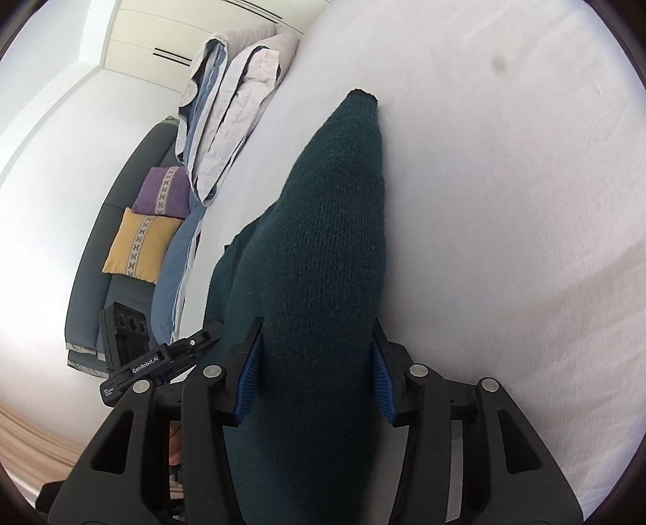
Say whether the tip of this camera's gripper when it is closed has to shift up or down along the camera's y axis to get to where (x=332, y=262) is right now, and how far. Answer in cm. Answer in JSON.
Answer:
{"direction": "up", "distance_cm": 3.6}

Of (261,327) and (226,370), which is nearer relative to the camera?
(226,370)

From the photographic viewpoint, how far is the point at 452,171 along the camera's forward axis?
127 mm

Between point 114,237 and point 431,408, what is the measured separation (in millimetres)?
1791

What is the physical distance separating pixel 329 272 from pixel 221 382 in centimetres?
6.4

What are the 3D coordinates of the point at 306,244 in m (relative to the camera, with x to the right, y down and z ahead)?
(-0.007, -0.008, 0.114)

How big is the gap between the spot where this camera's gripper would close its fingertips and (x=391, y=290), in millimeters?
45

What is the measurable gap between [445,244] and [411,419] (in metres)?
0.09

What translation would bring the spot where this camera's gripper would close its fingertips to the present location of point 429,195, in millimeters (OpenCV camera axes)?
(63, -76, 8)

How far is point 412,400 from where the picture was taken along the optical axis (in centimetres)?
7.0

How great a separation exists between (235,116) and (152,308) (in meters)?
1.03

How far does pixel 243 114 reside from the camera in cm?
73.4

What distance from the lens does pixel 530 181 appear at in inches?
3.41

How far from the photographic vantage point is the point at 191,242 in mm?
1084

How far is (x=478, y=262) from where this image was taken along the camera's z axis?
0.339ft

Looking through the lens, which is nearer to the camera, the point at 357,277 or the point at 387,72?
the point at 357,277

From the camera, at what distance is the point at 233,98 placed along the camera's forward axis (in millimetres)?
710

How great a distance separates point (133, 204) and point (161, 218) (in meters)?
0.32

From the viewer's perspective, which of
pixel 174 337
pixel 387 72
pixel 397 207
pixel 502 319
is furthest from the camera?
pixel 174 337

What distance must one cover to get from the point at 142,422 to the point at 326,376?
7.5 centimetres

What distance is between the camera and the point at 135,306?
1.18 metres

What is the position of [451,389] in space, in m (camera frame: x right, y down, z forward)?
(0.046, 0.046, 0.073)

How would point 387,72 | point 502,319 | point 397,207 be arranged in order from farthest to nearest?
point 387,72, point 397,207, point 502,319

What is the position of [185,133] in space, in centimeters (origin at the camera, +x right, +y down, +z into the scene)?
(-64.6, -60.3, 94.1)

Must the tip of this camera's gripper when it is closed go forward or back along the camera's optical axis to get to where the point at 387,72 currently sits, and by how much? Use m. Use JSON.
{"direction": "forward", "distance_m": 0.077}

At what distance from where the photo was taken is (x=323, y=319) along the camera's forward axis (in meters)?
0.10
